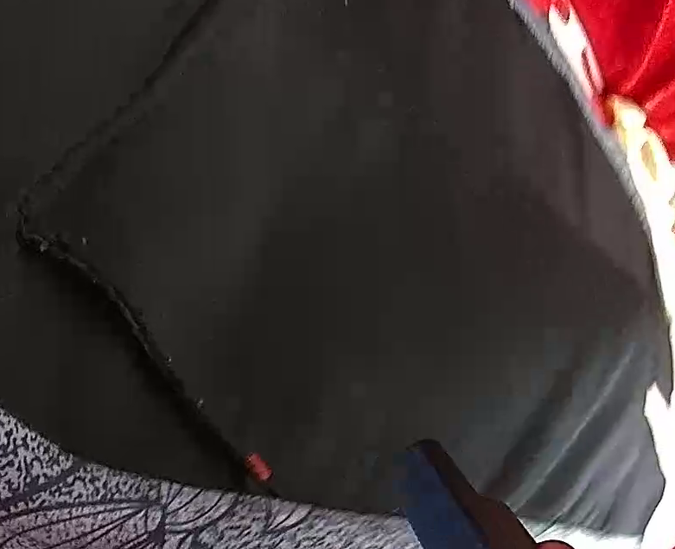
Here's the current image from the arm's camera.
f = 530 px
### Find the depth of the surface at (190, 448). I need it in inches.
4.5

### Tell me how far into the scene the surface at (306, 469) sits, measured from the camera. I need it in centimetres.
13.1

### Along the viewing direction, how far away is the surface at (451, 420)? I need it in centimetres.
16.9

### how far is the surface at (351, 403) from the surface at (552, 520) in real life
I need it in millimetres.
177

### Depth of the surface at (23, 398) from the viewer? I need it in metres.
0.089

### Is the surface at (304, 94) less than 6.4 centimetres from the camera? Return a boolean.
false

